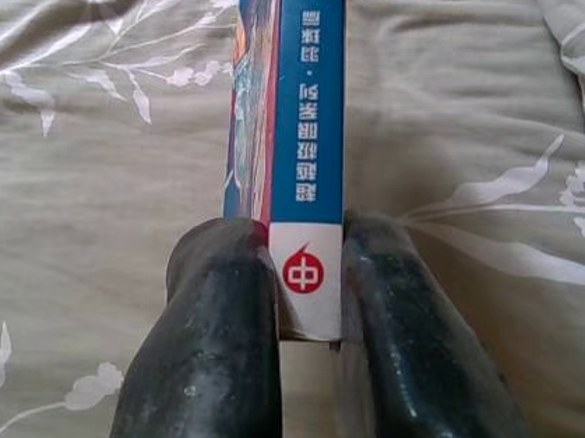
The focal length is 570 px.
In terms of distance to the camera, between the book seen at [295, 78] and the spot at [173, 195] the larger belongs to the spot at [173, 195].
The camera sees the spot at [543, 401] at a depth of 25.6cm.
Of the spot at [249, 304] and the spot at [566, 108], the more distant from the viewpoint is the spot at [566, 108].
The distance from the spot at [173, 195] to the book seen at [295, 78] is 21.3cm.
